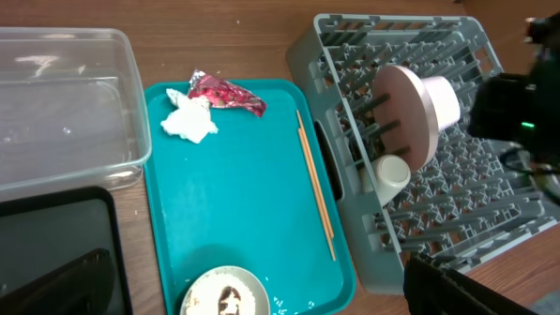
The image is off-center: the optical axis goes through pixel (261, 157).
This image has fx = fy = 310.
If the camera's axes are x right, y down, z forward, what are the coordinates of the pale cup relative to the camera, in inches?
[8.1, 1.1, 18.8]
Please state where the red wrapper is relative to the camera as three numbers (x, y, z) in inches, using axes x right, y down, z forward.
[-2.2, -4.2, 20.1]
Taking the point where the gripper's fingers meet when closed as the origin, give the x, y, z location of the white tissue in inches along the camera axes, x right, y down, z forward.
[-4.3, -3.3, 14.8]
